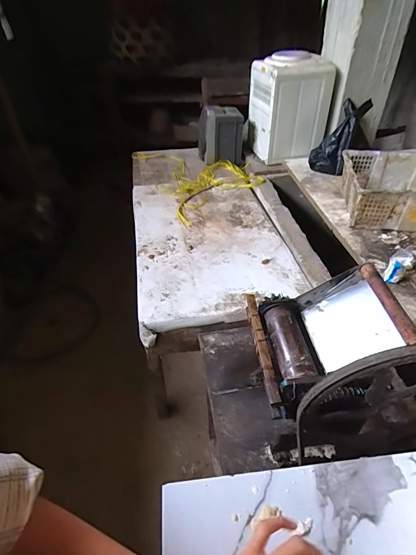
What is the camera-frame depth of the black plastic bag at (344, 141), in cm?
147.6
